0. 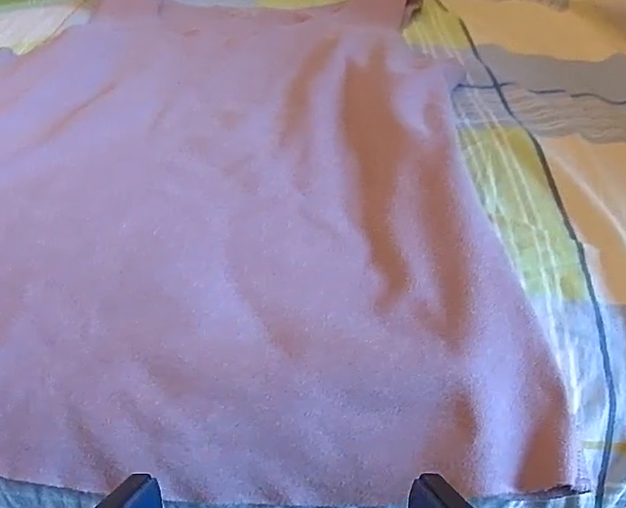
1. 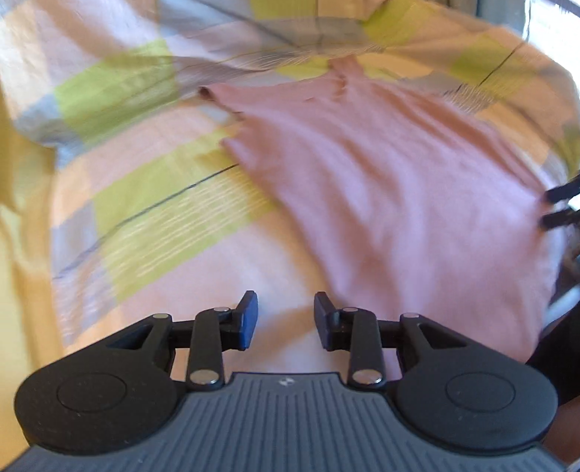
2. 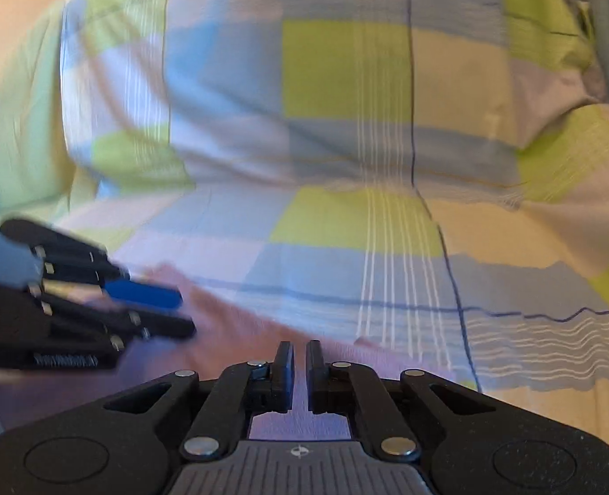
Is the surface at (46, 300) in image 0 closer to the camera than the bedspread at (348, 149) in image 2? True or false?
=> true
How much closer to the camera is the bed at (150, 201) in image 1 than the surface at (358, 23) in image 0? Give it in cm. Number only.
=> 28
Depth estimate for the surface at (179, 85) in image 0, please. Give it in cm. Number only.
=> 42
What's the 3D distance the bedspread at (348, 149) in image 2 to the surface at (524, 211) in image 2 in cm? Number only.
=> 25
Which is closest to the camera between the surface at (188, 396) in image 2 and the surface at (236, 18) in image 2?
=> surface at (188, 396) in image 2
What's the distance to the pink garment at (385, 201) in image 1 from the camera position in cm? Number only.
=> 22
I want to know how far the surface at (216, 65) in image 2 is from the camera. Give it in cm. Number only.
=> 39
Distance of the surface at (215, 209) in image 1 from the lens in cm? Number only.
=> 22
